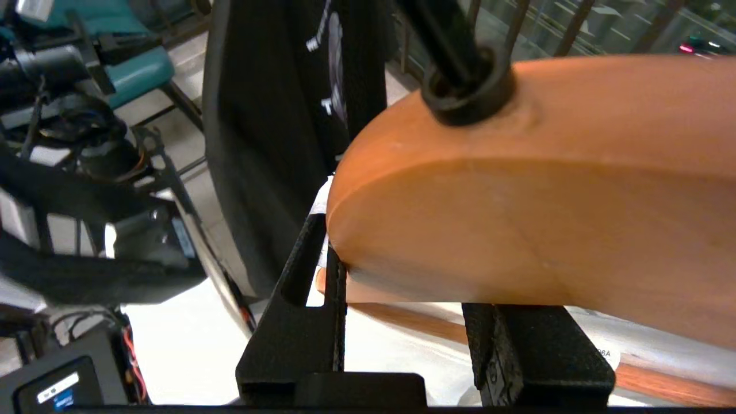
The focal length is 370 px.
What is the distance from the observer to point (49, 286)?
21.1cm

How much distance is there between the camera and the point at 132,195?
30.1 cm

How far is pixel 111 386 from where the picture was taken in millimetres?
423

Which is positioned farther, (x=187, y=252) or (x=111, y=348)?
(x=111, y=348)

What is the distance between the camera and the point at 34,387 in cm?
41.4

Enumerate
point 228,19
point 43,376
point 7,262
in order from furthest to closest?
point 43,376 → point 228,19 → point 7,262

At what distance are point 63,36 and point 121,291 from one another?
13.63 inches

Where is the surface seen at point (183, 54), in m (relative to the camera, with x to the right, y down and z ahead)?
(-0.774, -0.625, 1.531)

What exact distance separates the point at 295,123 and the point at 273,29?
0.317 feet

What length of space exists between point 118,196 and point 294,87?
0.653ft

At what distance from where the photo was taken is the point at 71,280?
0.219 m

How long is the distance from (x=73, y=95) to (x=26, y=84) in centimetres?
4.5

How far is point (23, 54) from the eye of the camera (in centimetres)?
40.1

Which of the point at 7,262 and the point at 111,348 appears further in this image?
the point at 111,348

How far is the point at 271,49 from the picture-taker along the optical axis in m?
0.357

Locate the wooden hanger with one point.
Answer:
(517, 218)

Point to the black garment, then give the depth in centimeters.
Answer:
(276, 132), 38.3 centimeters

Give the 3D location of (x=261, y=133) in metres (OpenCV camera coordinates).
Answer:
(-0.107, -0.071, 0.364)

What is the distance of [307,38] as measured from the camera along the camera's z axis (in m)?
0.403
